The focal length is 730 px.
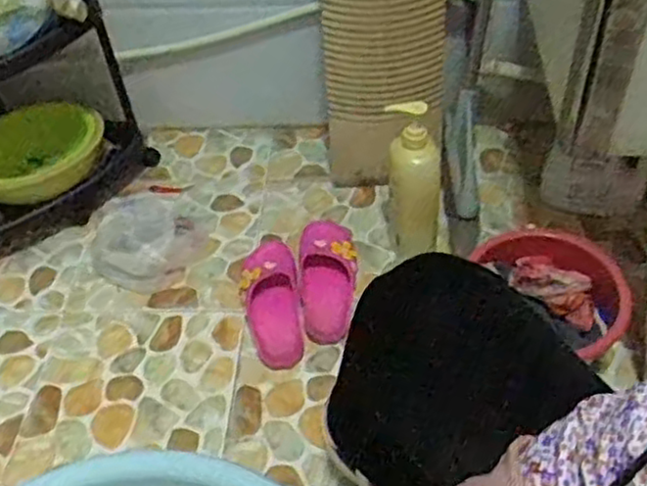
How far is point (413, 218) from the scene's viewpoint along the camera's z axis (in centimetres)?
107.4

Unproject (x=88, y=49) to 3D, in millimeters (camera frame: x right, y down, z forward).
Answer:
(-379, -312, 1189)

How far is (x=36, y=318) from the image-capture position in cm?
117.9

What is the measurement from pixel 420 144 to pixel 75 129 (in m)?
0.630

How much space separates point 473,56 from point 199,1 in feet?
1.483

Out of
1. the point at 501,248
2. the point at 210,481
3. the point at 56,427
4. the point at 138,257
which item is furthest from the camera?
the point at 138,257

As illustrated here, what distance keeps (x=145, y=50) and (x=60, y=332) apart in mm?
502

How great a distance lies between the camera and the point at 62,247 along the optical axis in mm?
1279

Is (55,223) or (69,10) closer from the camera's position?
(69,10)

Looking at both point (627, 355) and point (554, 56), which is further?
point (554, 56)

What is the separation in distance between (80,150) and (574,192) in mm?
837

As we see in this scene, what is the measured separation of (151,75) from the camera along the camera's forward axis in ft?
4.311

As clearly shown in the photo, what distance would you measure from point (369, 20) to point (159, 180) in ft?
1.604

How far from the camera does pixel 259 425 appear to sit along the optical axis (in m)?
1.024

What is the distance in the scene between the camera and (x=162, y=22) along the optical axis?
123.1cm

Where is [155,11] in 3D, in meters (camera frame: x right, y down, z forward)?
(-0.278, -0.383, 1.216)

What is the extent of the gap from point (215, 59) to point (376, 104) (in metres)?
0.293

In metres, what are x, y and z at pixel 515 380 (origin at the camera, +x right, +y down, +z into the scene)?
(0.177, 0.127, 0.667)

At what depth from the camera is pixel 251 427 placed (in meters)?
1.022

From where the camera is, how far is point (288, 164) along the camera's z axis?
1.359 m

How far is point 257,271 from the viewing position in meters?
1.111

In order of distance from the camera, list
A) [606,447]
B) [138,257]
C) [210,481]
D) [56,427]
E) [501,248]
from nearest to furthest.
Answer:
[606,447] → [210,481] → [501,248] → [56,427] → [138,257]
